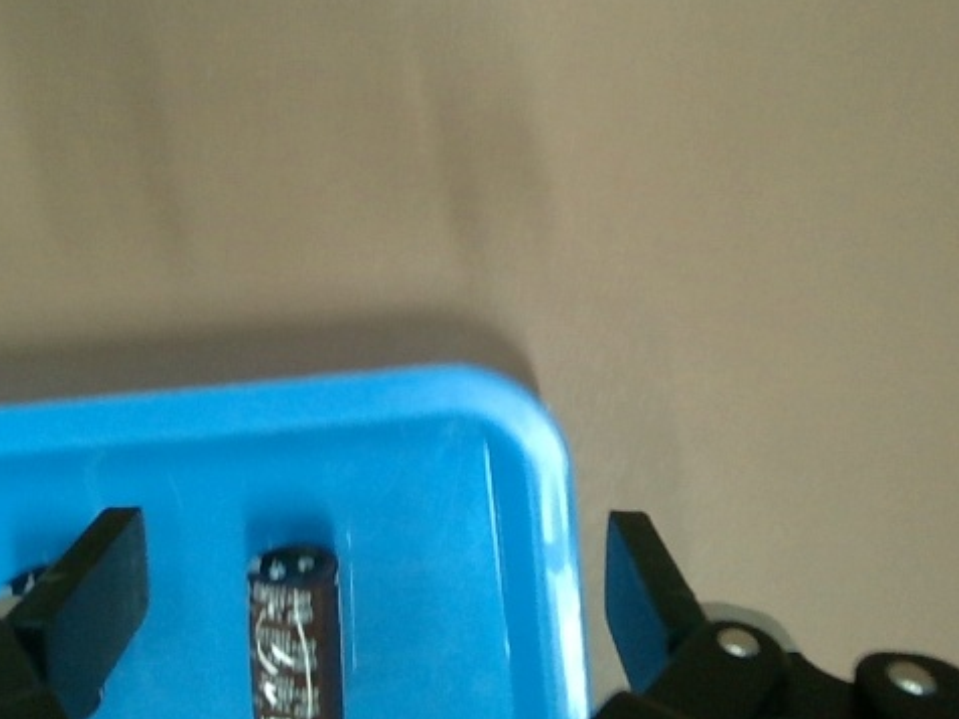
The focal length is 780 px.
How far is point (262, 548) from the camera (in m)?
0.27
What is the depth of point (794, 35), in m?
0.25
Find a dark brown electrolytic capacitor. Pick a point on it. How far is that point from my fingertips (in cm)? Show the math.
Where the fingertips would meet: at (376, 553), depth ≈ 16.4 cm
Dark brown electrolytic capacitor: at (295, 643), depth ≈ 24.2 cm
Ahead = object depth - fingertip depth = 24.2 - 16.4 = 7.8 cm
Right of the fingertips ≈ -3.0 cm
Down from the fingertips ≈ 5.8 cm
Straight-line distance = sqrt(ahead^2 + right^2 + down^2) = sqrt(7.8^2 + (-3.0)^2 + 5.8^2) = 10.2 cm
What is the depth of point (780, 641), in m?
0.10
